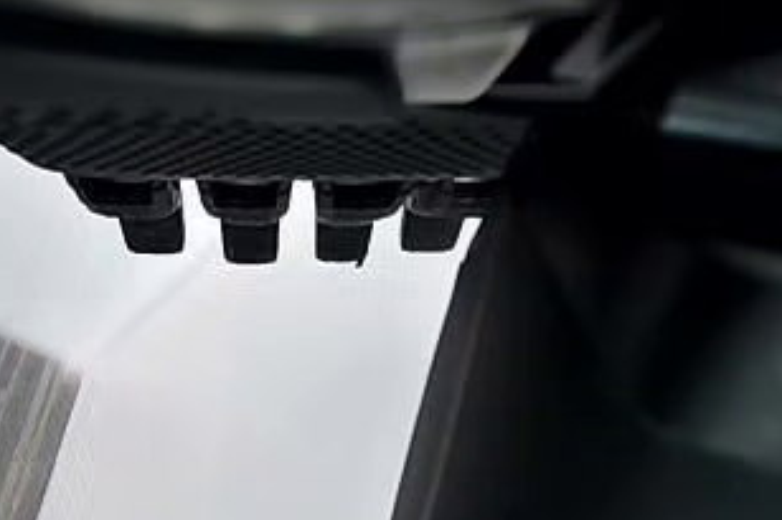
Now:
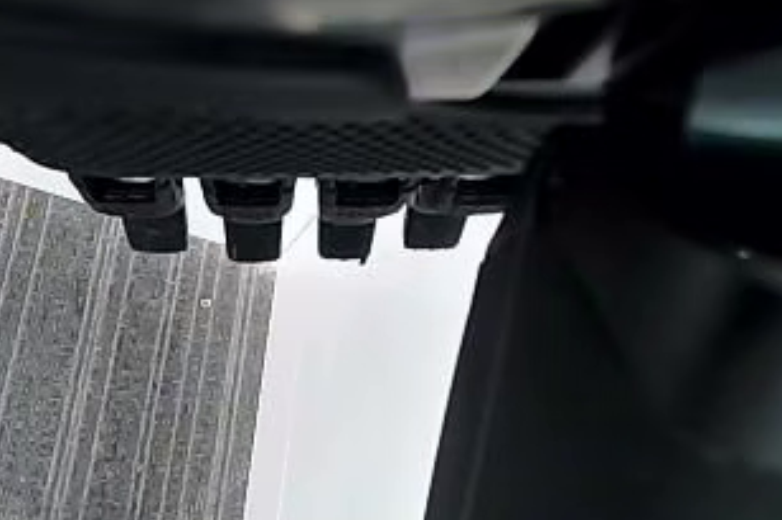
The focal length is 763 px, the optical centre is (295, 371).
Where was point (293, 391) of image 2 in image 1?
[73, 503]
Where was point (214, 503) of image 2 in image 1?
out of view
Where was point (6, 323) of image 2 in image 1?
out of view
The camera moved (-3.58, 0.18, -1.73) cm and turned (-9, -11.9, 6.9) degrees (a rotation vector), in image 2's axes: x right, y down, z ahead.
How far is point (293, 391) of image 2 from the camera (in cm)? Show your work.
Match in image 1: (73, 503)
Lens distortion: small
Corrected for the turn = (73, 503) rotated by (9, 11.9, -6.9) degrees = (249, 394)
Shift in x = 249 − 293 = -44 px
Pixels from centre = 249 − 295 = -46 px
Depth = (focal length × move right − pixels from centre × move ahead) ÷ shift = (763 × (-3.58) − (-46) × (-1.73)) ÷ (-44) = (-2731.54 − 79.58) ÷ (-44) = -2811.12 ÷ (-44) = 63.9 cm
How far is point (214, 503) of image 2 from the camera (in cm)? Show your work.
Match in image 1: out of view, so can't triangulate
Estimated depth ≈ 67.7 cm
